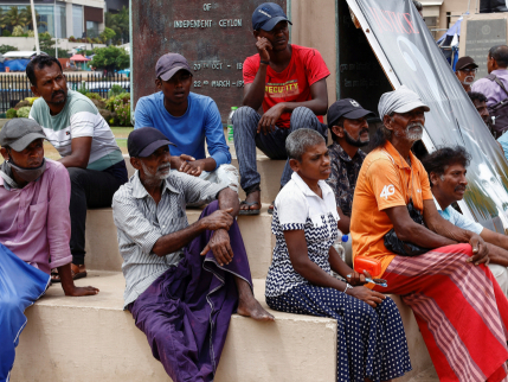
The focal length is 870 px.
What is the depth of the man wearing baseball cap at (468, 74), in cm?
874.2
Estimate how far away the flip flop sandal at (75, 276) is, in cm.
555.5
